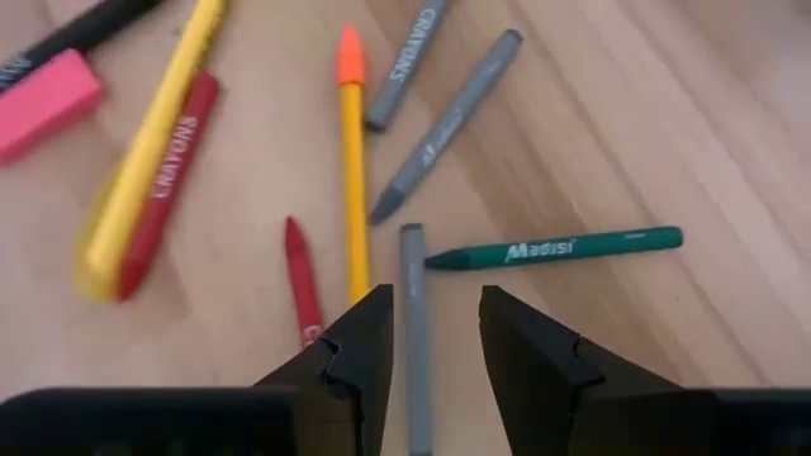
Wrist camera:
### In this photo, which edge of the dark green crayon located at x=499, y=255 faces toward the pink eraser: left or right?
Left.

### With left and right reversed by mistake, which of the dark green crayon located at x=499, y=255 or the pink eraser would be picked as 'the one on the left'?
The dark green crayon.

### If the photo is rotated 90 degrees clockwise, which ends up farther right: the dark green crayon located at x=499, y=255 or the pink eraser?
The pink eraser.

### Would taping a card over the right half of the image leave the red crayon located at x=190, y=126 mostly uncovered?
Yes.

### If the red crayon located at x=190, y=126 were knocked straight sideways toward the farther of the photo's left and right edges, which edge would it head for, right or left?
Right.

